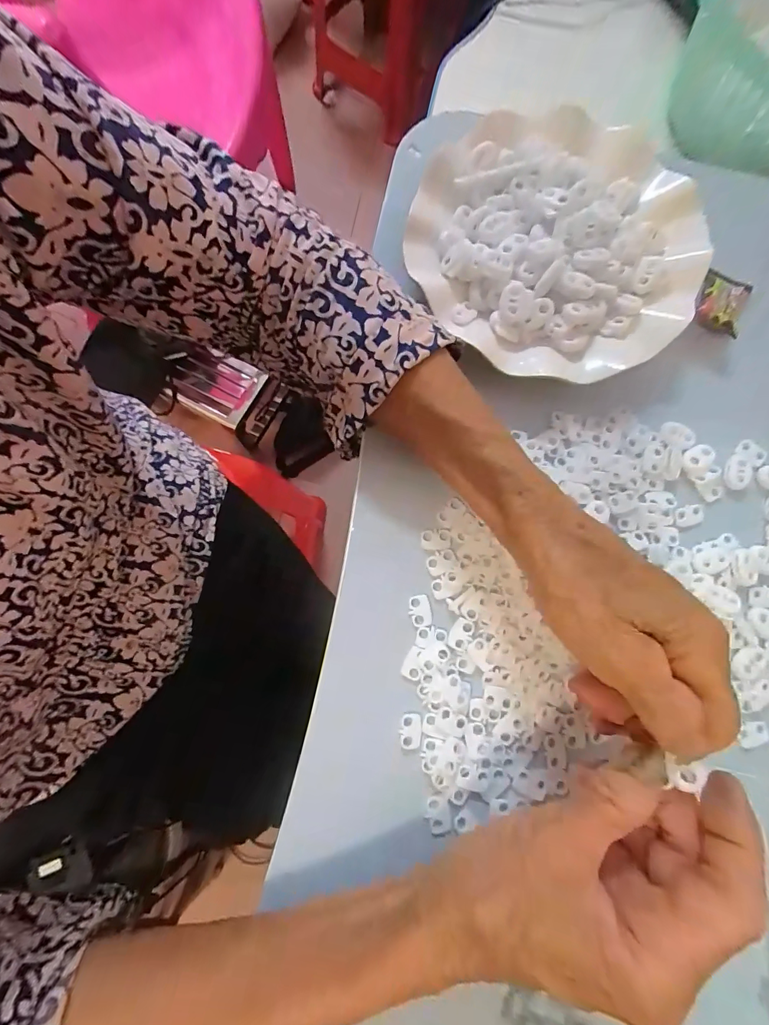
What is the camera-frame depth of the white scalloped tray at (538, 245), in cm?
26.9
